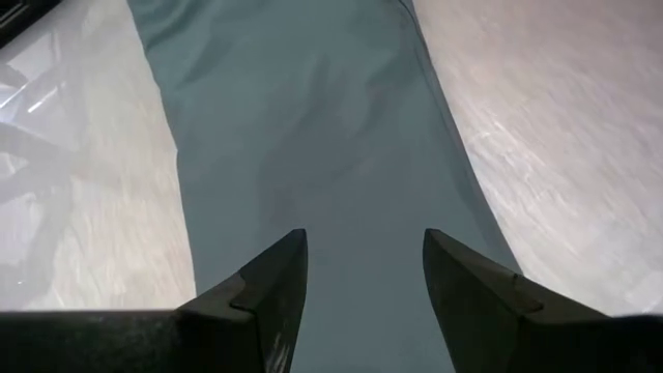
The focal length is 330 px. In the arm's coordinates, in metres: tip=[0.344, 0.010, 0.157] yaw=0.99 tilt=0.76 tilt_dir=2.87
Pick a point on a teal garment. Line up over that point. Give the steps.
Teal garment: at (314, 130)
Where the gripper would land: (402, 281)
Offset right in the image: about -0.067 m
Offset up in the image: about 0.128 m
Image right, in the arm's axes = (cos(yaw), sin(yaw)) = (cos(0.99), sin(0.99)) = (0.549, 0.836)
Image up, in the arm's axes = (-sin(yaw), cos(yaw)) = (-0.836, 0.549)
Move = offset right * image right + offset up * image up = -0.067 * (0.549, 0.836) + 0.128 * (-0.836, 0.549) = (-0.144, 0.014) m
Target = tip + move = (0.344, 0.010) + (-0.144, 0.014) = (0.200, 0.024) m
Distance to move = sqrt((-0.144)^2 + 0.014^2) = 0.145 m
Already lined up (within 0.02 m)? 0.145 >= 0.02, so no
